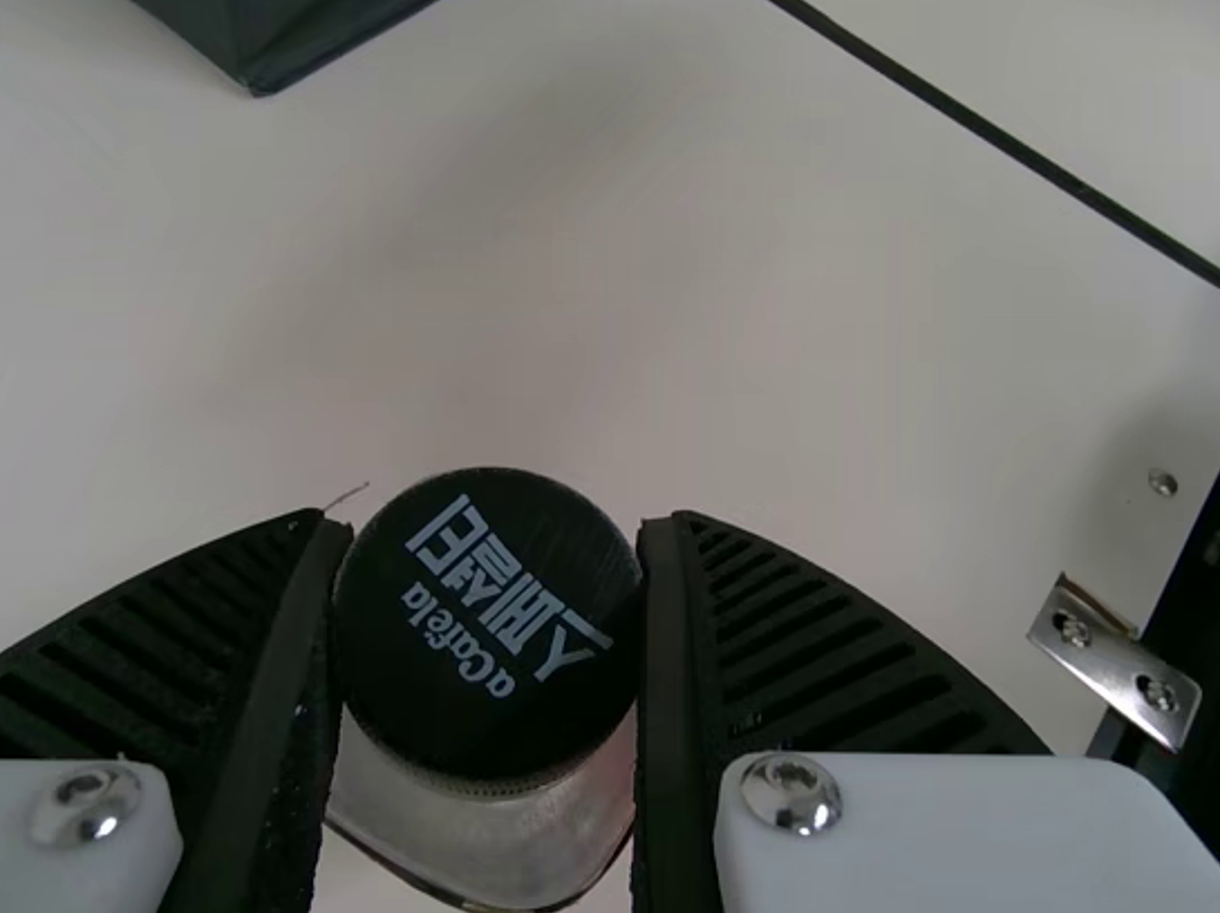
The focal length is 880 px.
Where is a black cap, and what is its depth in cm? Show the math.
Location: (484, 596)
Opposite edges: (486, 468), (486, 782)
Apparent size = 782 - 468 = 314 px
Actual size ≈ 3.9 cm
Distance from the camera = focal length × actual size / apparent size = 880 × 3.9 / 314 = 10.9 cm
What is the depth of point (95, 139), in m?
0.390
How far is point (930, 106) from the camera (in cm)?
49.3
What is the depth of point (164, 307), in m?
0.358
